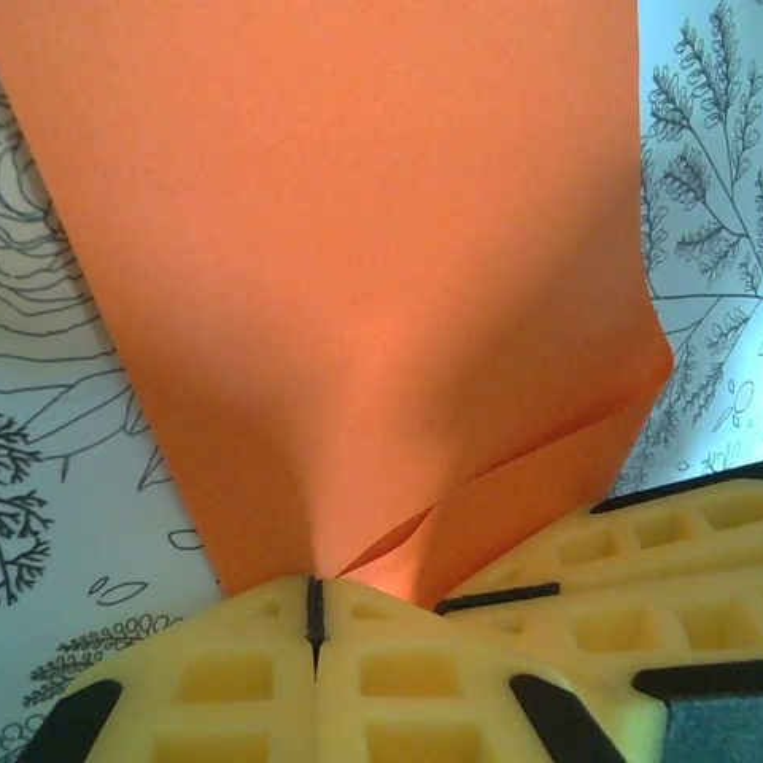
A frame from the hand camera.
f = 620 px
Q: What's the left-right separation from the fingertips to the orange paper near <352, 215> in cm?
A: right: 0.5 cm
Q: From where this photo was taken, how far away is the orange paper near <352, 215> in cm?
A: 8.0 cm
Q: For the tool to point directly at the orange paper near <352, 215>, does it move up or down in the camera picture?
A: up
